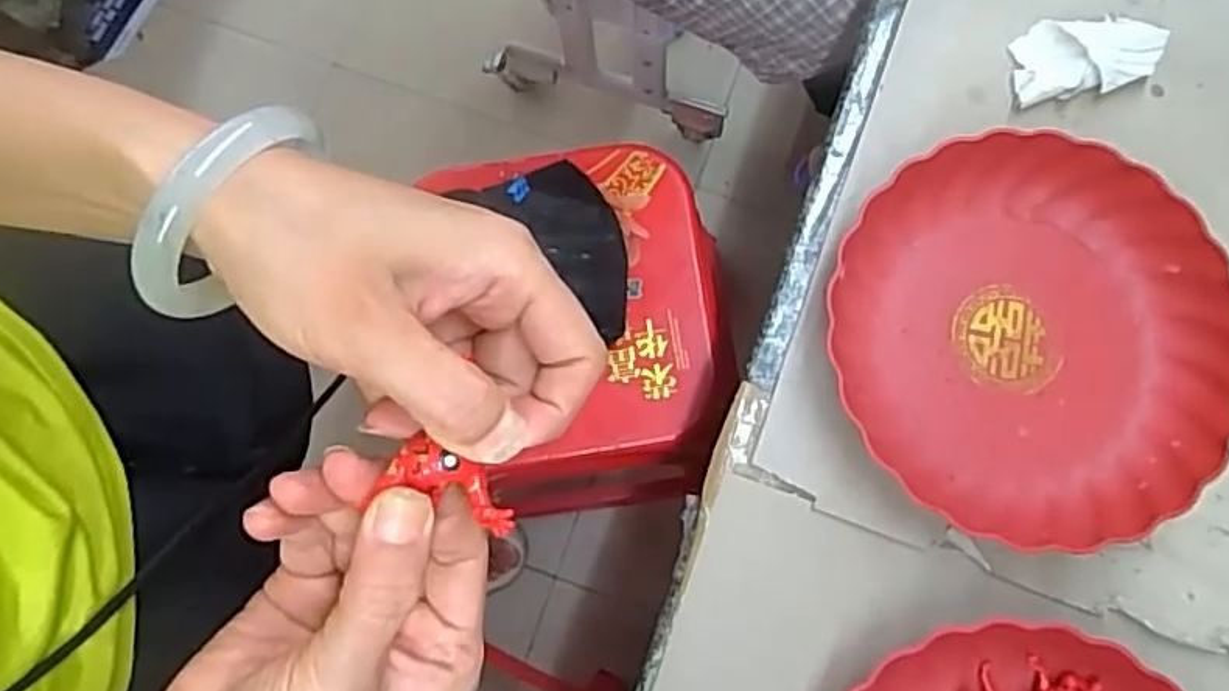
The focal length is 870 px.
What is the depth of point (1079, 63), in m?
0.570
